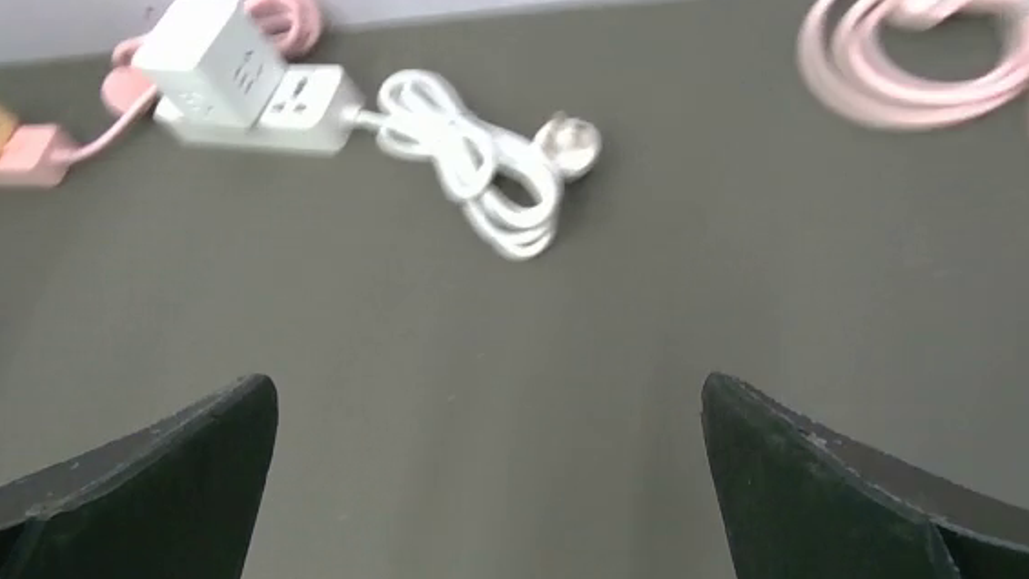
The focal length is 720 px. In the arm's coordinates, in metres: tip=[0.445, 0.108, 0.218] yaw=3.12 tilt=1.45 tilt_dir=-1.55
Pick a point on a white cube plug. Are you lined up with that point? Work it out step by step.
White cube plug: at (206, 55)
Where the gripper would land, going straight down: (631, 574)
Error right in the image ≈ -0.217 m
Error up in the image ≈ 0.295 m
Image right, in the arm's axes = (cos(yaw), sin(yaw)) = (cos(3.12), sin(3.12)) = (-1.000, 0.022)
Image up, in the arm's axes = (-sin(yaw), cos(yaw)) = (-0.022, -1.000)
Move = error right × image right + error up × image up = -0.217 × (-1.000, 0.022) + 0.295 × (-0.022, -1.000) = (0.211, -0.300) m
Goal = tip + move = (0.445, 0.108) + (0.211, -0.300) = (0.656, -0.192) m
Length of the move = √(0.211² + (-0.300)²) = 0.367 m
Lined up (within 0.02 m)? 0.367 ≥ 0.02, so no
